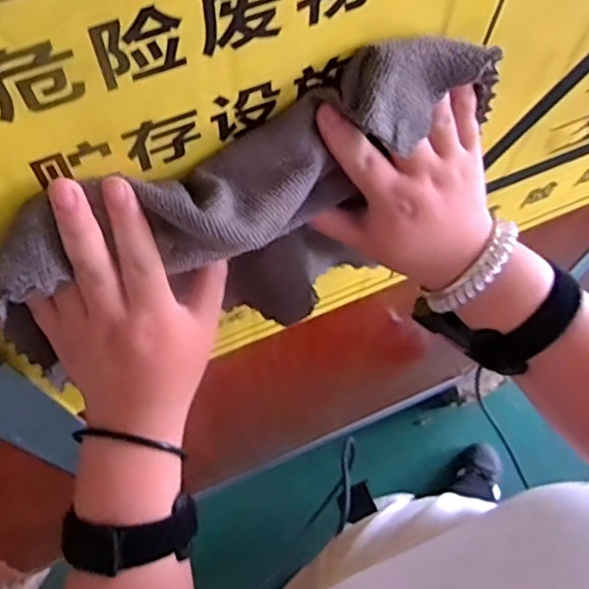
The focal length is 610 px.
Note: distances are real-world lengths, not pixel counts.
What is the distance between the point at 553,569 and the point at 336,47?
22.7cm

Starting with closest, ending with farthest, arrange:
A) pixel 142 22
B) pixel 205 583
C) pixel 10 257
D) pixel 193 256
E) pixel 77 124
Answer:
pixel 142 22, pixel 77 124, pixel 10 257, pixel 193 256, pixel 205 583

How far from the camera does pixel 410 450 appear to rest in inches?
58.51

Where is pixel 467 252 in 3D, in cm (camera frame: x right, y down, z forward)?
(9.8, -2.5, 35.6)

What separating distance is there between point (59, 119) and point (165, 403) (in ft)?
0.554

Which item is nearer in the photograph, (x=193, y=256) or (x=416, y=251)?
(x=193, y=256)

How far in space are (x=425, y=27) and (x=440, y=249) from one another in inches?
5.04

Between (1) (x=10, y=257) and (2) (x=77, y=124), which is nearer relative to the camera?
(2) (x=77, y=124)

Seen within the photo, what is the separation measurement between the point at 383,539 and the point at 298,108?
0.979 ft

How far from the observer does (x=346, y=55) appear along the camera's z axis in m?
0.255

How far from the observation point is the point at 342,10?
0.231 m

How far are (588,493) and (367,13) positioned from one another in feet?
0.767

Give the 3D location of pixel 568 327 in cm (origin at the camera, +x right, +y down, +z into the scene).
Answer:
(16.0, 1.8, 37.4)

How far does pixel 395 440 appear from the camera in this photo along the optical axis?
1.490m

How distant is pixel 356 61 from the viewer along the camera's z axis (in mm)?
255

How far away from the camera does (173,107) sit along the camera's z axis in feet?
0.783

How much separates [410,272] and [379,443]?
1.204m

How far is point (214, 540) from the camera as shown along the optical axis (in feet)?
3.646

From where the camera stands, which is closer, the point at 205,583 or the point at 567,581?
the point at 567,581

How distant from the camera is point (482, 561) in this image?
276 millimetres

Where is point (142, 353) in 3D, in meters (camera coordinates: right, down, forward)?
(-0.076, 0.029, 0.304)

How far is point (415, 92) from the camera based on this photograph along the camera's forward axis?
0.877ft

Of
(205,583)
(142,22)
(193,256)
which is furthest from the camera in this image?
(205,583)
